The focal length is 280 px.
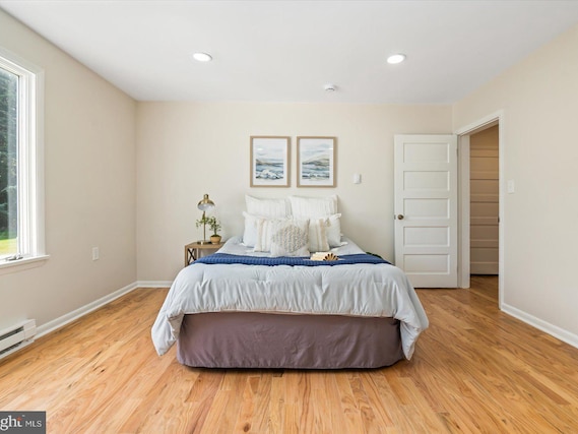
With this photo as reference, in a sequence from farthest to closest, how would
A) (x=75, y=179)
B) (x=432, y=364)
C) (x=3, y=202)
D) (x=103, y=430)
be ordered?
(x=75, y=179) > (x=3, y=202) > (x=432, y=364) > (x=103, y=430)

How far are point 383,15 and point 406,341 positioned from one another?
223 cm

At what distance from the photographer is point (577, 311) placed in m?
2.01

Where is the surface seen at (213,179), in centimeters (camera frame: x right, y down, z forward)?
(-98, -49, 370)

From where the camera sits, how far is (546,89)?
2.28 meters

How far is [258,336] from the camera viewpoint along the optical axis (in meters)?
1.74

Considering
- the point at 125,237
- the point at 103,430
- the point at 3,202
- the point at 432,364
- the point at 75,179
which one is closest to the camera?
the point at 103,430

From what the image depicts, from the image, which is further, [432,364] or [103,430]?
[432,364]

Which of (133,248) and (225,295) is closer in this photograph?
(225,295)

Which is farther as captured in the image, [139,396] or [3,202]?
[3,202]

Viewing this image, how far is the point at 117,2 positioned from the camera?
1936mm

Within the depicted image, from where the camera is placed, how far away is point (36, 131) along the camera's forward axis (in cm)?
229

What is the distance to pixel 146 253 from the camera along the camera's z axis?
12.3 feet

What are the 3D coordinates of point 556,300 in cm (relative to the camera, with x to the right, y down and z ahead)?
(219, 68, 219)

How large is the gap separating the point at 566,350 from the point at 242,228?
327 centimetres

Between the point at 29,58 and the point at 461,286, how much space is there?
4949 mm

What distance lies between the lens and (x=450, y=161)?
351 centimetres

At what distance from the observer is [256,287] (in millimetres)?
1704

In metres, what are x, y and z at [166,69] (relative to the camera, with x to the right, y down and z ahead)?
(-1.23, -1.48, 2.85)

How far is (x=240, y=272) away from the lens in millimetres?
1764

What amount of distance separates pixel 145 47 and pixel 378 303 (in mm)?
2785

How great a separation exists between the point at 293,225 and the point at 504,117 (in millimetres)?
2402

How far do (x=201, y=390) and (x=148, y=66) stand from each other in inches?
114
